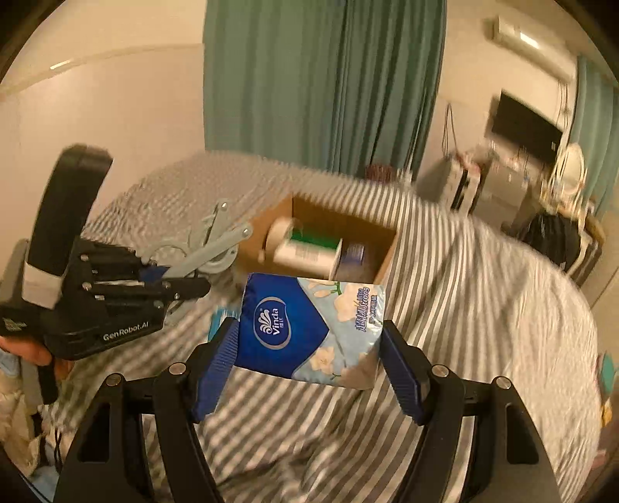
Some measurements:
Is it pixel 263,365 or pixel 479,229 that's farther from the camera?
(a) pixel 263,365
(b) pixel 479,229
(b) pixel 479,229
Does pixel 272,57 lie beyond 2000 mm of the camera?
(a) Yes
(b) No
(b) No
Does the gap between the lens and pixel 355,371 exceed 40 mm?
(a) Yes
(b) No
(a) Yes
